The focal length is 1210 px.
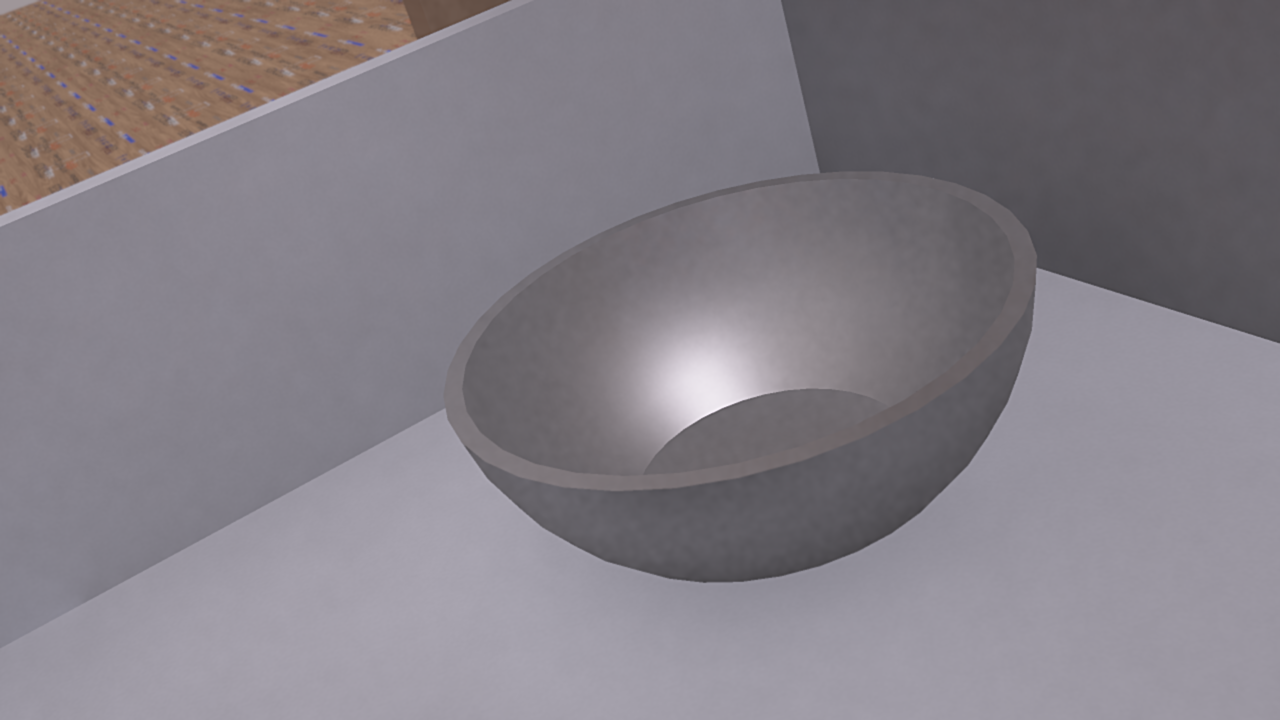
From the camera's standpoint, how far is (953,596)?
16.8 cm

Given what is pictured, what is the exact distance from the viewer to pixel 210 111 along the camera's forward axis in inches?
65.25

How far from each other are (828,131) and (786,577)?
13.0 cm

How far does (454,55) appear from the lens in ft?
0.771

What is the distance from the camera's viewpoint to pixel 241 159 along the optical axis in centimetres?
22.1

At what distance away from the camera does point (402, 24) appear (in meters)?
1.800

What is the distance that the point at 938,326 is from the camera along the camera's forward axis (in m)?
0.200

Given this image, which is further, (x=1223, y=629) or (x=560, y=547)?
(x=560, y=547)

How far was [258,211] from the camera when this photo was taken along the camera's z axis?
22.5 centimetres

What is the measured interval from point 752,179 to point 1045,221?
7.3cm

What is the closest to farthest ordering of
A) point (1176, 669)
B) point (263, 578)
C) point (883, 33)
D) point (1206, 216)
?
point (1176, 669)
point (1206, 216)
point (263, 578)
point (883, 33)

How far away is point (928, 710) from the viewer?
15.2 cm

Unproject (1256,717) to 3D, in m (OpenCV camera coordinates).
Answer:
(0.071, 0.041, 0.138)

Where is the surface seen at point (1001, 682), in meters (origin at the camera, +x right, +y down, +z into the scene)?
(0.046, 0.041, 0.153)

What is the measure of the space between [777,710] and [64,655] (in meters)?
0.135

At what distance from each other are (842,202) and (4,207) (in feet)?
5.100

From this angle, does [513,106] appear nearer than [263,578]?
No
